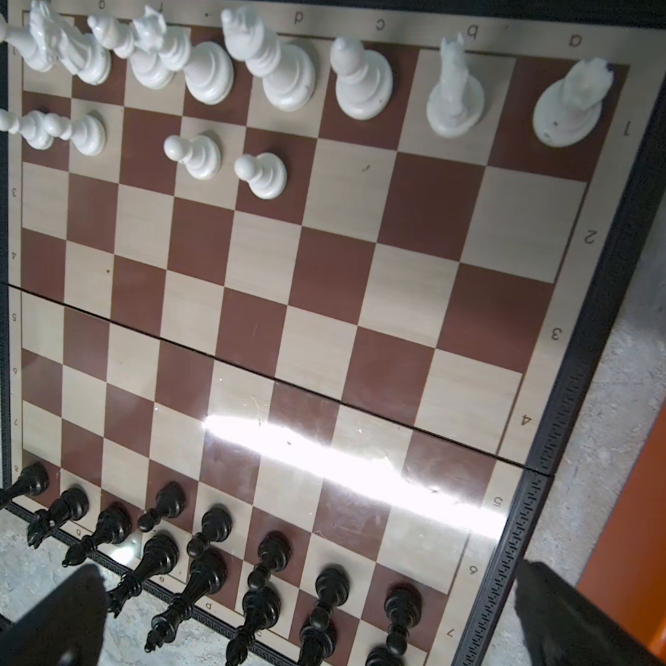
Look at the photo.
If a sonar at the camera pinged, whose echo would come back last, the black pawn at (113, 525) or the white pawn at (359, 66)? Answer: the black pawn
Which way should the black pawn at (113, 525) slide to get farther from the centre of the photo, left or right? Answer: left
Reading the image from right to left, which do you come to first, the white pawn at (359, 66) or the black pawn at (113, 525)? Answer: the white pawn
